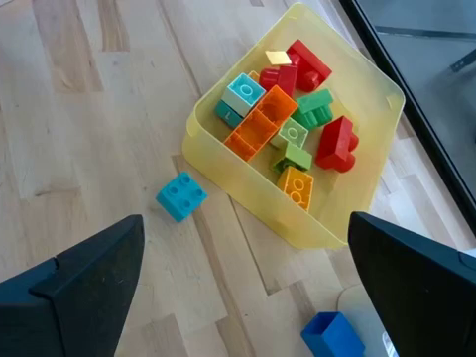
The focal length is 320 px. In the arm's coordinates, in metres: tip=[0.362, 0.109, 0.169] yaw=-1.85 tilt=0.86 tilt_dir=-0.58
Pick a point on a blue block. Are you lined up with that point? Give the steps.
Blue block: at (181, 196)
Spot straight below the gripper: (161, 291)
Error right in the picture ≈ 0.008 m
Error up in the picture ≈ 0.077 m
Picture right, in the arm's axes = (cos(yaw), sin(yaw)) = (cos(-1.85), sin(-1.85)) = (-0.276, -0.961)
Picture up, in the arm's axes = (-sin(yaw), cos(yaw)) = (0.961, -0.276)
Move = error right · picture right + error up · picture up = 0.008 · (-0.276, -0.961) + 0.077 · (0.961, -0.276) = (0.072, -0.029) m
Target = tip + move = (0.362, 0.109) + (0.072, -0.029) = (0.434, 0.080) m
Distance to move = √(0.072² + (-0.029)²) = 0.078 m
Lined up (within 0.02 m)? 0.078 ≥ 0.02, so no
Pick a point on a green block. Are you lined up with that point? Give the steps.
Green block: at (292, 157)
Spot straight below the gripper: (161, 291)
Error right in the picture ≈ 0.119 m
Error up in the picture ≈ 0.135 m
Picture right, in the arm's axes = (cos(yaw), sin(yaw)) = (cos(-1.85), sin(-1.85)) = (-0.276, -0.961)
Picture up, in the arm's axes = (-sin(yaw), cos(yaw)) = (0.961, -0.276)
Move = error right · picture right + error up · picture up = 0.119 · (-0.276, -0.961) + 0.135 · (0.961, -0.276) = (0.097, -0.152) m
Target = tip + move = (0.362, 0.109) + (0.097, -0.152) = (0.459, -0.043) m
Distance to move = √(0.097² + (-0.152)²) = 0.180 m
Lined up (within 0.02 m)? 0.180 ≥ 0.02, so no
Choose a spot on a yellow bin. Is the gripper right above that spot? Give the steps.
Yellow bin: at (367, 94)
Spot straight below the gripper: (161, 291)
Error right in the picture ≈ 0.251 m
Error up in the picture ≈ 0.260 m
Picture right, in the arm's axes = (cos(yaw), sin(yaw)) = (cos(-1.85), sin(-1.85)) = (-0.276, -0.961)
Picture up, in the arm's axes = (-sin(yaw), cos(yaw)) = (0.961, -0.276)
Move = error right · picture right + error up · picture up = 0.251 · (-0.276, -0.961) + 0.260 · (0.961, -0.276) = (0.181, -0.313) m
Target = tip + move = (0.362, 0.109) + (0.181, -0.313) = (0.543, -0.204) m
Distance to move = √(0.181² + (-0.313)²) = 0.362 m
Lined up (within 0.02 m)? 0.362 ≥ 0.02, so no
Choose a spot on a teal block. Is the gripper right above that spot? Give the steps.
Teal block: at (226, 113)
Spot straight below the gripper: (161, 291)
Error right in the picture ≈ 0.050 m
Error up in the picture ≈ 0.181 m
Picture right, in the arm's axes = (cos(yaw), sin(yaw)) = (cos(-1.85), sin(-1.85)) = (-0.276, -0.961)
Picture up, in the arm's axes = (-sin(yaw), cos(yaw)) = (0.961, -0.276)
Move = error right · picture right + error up · picture up = 0.050 · (-0.276, -0.961) + 0.181 · (0.961, -0.276) = (0.160, -0.098) m
Target = tip + move = (0.362, 0.109) + (0.160, -0.098) = (0.522, 0.011) m
Distance to move = √(0.160² + (-0.098)²) = 0.188 m
Lined up (within 0.02 m)? 0.188 ≥ 0.02, so no
